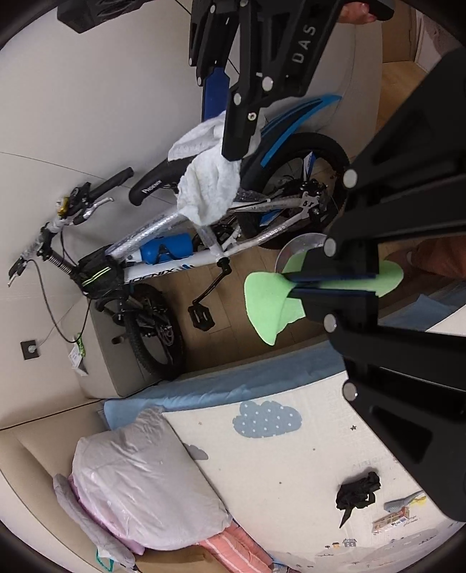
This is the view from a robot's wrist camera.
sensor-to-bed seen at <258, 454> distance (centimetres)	39.7
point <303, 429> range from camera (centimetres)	35.4
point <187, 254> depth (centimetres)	60.3
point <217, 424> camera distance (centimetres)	43.9
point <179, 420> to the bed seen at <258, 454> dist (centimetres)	22.7
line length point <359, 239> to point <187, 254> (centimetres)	56.8
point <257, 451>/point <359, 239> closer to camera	point <359, 239>
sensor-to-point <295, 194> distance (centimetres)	53.3
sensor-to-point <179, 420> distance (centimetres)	49.3
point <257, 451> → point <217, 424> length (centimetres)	11.6
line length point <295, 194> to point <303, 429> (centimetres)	55.9
